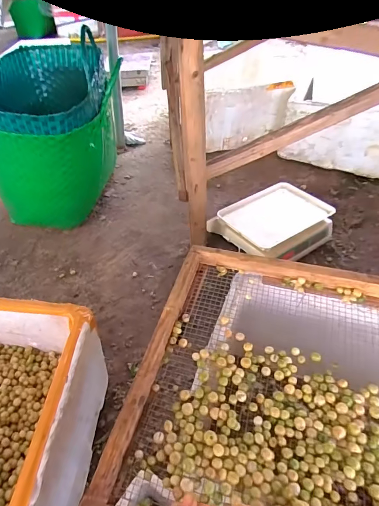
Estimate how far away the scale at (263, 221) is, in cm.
113.8
